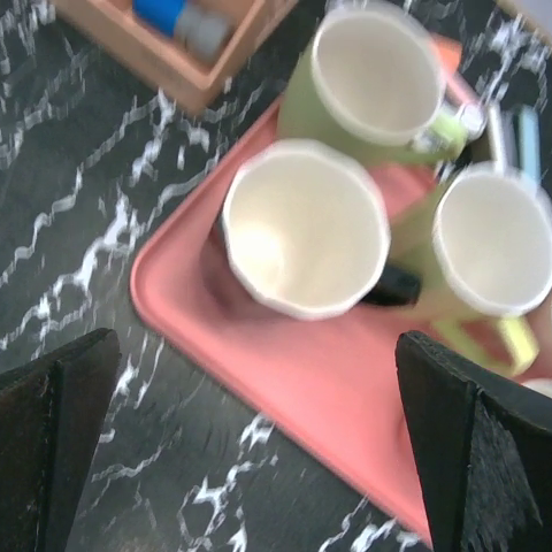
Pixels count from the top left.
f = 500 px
### remaining TCP advance to the olive green mug at 366,91 (cm)?
~22.8 centimetres.

### remaining TCP advance to the pink tray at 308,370 (cm)?
~8.9 centimetres.

### remaining TCP advance to the white cup at 305,219 (cm)?
~13.0 centimetres.

### What left-right shift would put the TCP in line with the white cup at 305,219 (cm)?
2.4 centimetres right.

